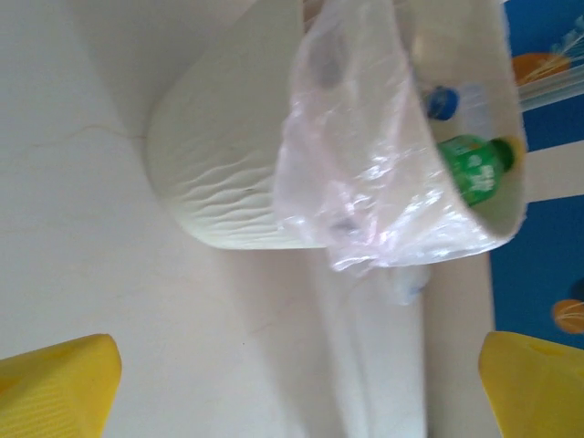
Q: Along the approach direction, how far must the gripper still advance to reach the thin liner seen at <365, 173> in cm? Digits only.
A: 10.8
Q: left/right distance from the fingertips to the thin liner seen at <365, 173>
Report lengths in cm.
A: right by 3.5
Q: Relative to where the hand is now, is the bin seen at <228, 155> left or right?
A: left
Q: Would the gripper still be short of the bin seen at <228, 155> after advancing 14 cm in the direction it points?
A: Yes
